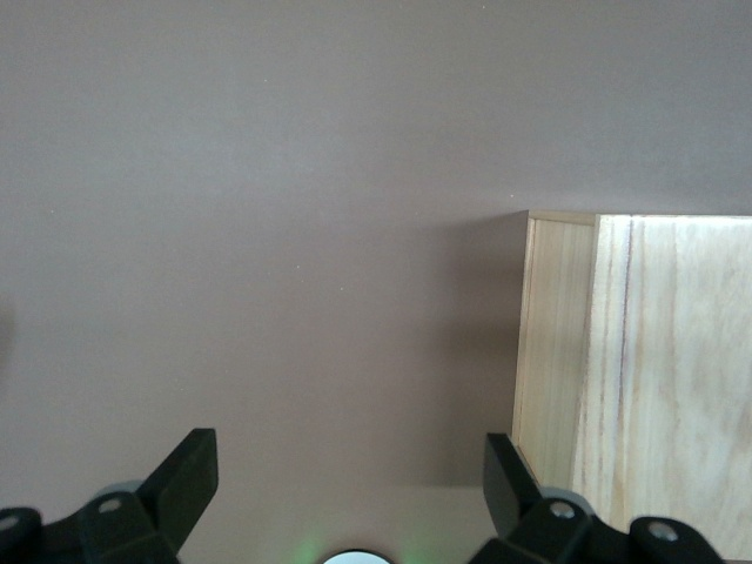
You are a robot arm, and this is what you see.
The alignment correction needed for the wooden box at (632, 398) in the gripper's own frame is 0.248 metres right and 0.066 metres down.
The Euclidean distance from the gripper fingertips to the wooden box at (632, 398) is 0.362 metres.
